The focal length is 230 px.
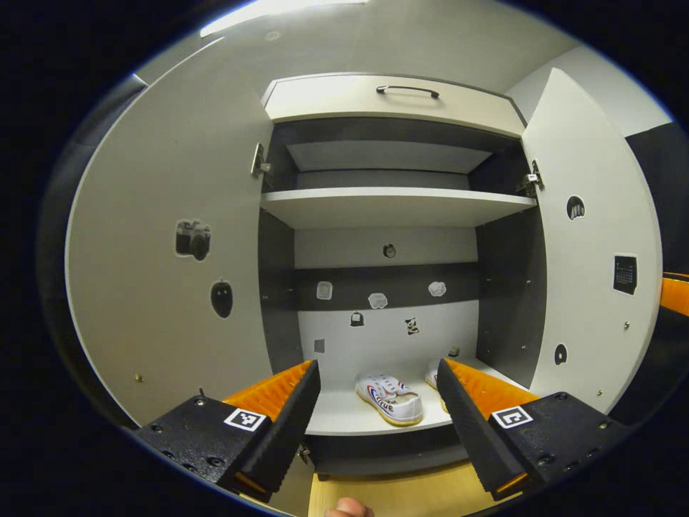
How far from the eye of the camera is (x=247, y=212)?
27.2 centimetres

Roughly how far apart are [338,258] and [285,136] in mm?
342

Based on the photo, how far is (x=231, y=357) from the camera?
194mm

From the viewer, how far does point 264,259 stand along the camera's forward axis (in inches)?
14.34

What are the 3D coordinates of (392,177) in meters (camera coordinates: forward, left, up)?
(0.603, -0.129, 0.263)

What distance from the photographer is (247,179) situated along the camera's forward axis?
26.2 centimetres

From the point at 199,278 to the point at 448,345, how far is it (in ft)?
1.967

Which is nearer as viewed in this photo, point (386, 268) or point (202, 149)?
point (202, 149)

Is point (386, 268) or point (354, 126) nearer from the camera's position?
point (354, 126)

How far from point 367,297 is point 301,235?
0.238 meters

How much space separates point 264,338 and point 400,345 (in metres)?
0.382

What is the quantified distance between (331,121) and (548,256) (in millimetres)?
478

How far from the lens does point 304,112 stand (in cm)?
32.6

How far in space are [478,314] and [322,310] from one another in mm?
422

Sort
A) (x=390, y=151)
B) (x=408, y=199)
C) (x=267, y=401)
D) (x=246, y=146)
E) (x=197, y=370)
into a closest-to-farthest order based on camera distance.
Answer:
(x=267, y=401), (x=197, y=370), (x=246, y=146), (x=408, y=199), (x=390, y=151)

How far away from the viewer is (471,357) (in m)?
0.525

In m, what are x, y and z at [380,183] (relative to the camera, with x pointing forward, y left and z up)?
(0.605, -0.094, 0.239)

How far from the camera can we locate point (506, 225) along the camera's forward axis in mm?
417

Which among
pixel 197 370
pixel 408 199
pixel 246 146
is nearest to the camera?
pixel 197 370

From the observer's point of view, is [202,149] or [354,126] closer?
[202,149]

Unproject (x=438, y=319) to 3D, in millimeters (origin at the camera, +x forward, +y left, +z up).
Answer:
(542, -240, -183)

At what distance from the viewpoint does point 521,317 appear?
13.93 inches

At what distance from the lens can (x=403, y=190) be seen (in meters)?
0.321
